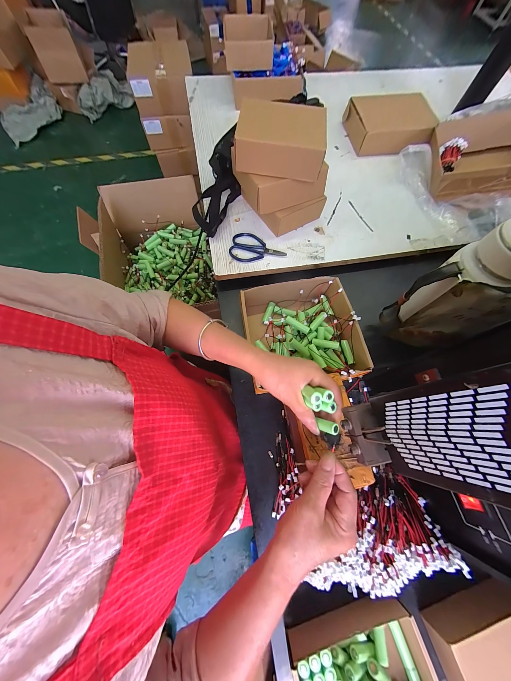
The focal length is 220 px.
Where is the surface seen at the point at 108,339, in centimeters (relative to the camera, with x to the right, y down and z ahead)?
(-14.8, -0.1, 22.0)

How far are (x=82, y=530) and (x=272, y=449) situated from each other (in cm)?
29.1

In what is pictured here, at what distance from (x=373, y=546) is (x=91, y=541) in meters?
0.345

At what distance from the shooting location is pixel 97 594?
149 mm

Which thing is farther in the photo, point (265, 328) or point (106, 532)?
point (265, 328)

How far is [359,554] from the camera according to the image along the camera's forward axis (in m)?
0.286

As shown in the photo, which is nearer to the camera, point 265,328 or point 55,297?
point 55,297

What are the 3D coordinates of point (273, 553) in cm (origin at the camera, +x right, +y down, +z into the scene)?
(1.8, 21.0, 21.6)

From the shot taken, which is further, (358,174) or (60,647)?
(358,174)

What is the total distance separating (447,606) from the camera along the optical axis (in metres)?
0.314

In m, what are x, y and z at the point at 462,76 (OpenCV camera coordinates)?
(0.737, -0.941, 0.779)

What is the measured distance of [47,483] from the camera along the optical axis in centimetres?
13.7

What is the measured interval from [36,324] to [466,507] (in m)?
0.469

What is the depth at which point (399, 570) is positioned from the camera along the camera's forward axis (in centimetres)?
29.2

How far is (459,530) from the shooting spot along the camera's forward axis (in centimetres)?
28.7

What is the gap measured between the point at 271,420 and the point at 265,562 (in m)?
0.201

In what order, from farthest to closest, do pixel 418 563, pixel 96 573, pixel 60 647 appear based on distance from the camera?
1. pixel 418 563
2. pixel 96 573
3. pixel 60 647

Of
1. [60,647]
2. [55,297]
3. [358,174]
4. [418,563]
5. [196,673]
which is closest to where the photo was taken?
[60,647]

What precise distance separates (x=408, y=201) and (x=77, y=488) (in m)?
0.813

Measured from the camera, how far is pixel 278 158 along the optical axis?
0.400 metres

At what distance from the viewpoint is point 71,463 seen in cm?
14.8

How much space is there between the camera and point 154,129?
1234 mm

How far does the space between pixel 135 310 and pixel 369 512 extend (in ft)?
1.427
